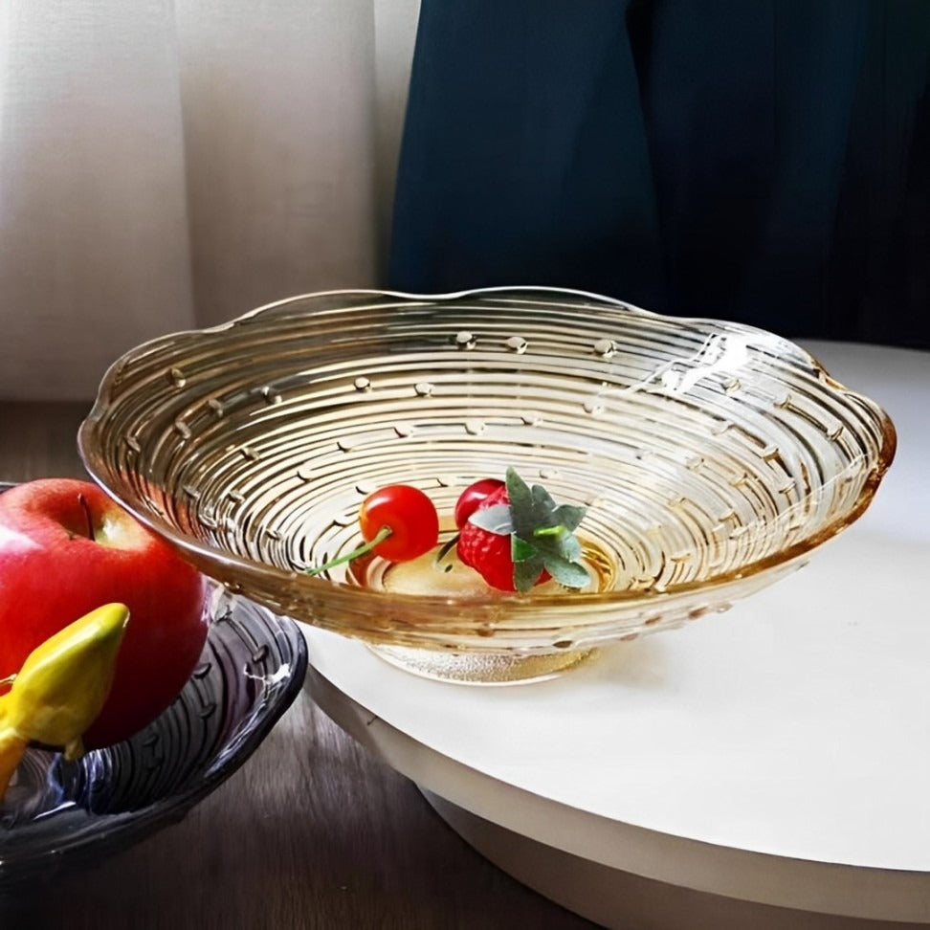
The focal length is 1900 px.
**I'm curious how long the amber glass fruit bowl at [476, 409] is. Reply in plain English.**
It measures roughly 31.1 centimeters.

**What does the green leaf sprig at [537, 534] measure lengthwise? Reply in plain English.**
Estimated 4.6 centimeters.

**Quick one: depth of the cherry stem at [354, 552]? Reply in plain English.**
66.9 centimeters, roughly.

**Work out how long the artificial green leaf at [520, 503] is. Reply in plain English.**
I'd say 2.4 centimeters.

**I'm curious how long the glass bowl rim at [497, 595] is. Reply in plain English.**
close to 25.5 centimeters

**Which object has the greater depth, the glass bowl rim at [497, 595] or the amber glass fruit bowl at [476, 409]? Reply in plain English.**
Probably the amber glass fruit bowl.

